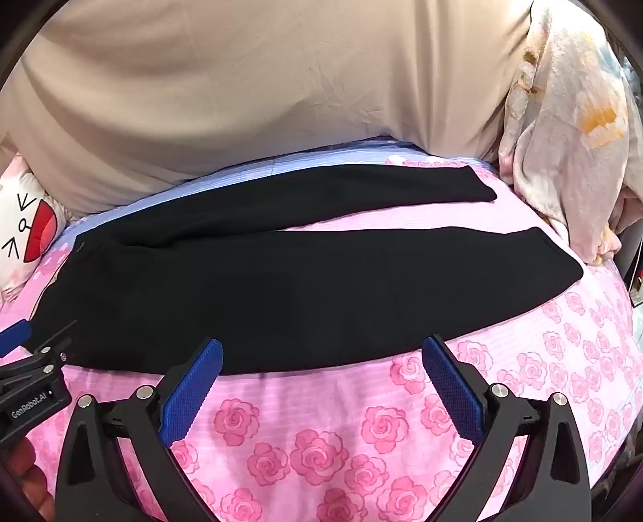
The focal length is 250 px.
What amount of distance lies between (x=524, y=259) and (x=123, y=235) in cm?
66.4

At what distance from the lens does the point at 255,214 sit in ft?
1.169

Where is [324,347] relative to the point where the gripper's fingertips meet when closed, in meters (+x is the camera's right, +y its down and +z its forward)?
(0.002, 0.038, 0.103)

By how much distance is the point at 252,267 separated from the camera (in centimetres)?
29.4

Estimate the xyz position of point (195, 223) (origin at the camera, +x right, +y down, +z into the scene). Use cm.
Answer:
(-18.8, -7.0, 33.1)

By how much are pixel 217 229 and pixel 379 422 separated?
0.321 metres

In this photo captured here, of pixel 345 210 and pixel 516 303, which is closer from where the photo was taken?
pixel 516 303

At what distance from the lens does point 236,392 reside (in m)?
0.211

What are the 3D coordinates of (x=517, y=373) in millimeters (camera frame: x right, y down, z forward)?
(223, 117, 196)

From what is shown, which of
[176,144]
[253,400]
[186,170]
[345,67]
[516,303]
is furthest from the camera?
[186,170]

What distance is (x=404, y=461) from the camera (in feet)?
0.515

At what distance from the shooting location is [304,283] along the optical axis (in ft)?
0.901

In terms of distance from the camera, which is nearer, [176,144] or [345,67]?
[345,67]

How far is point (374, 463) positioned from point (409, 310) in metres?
0.160

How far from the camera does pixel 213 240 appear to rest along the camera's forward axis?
1.085 feet

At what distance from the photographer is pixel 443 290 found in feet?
0.857

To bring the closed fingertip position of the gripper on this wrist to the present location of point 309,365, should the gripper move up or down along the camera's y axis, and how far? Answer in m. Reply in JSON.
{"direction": "down", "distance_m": 0.054}

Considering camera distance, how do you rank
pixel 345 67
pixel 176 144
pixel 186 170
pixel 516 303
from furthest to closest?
pixel 186 170
pixel 176 144
pixel 345 67
pixel 516 303

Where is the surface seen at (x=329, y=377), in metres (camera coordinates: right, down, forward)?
(0.008, 0.102, 0.220)

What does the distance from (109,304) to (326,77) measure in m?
0.503

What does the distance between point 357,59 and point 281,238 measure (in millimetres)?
353

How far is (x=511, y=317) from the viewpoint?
24.0cm

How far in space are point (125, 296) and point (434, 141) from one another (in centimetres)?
65.1

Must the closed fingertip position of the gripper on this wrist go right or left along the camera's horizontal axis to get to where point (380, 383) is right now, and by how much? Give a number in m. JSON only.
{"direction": "right", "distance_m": 0.055}

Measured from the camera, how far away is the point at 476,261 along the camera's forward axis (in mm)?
281

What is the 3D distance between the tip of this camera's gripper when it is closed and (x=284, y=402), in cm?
12.1
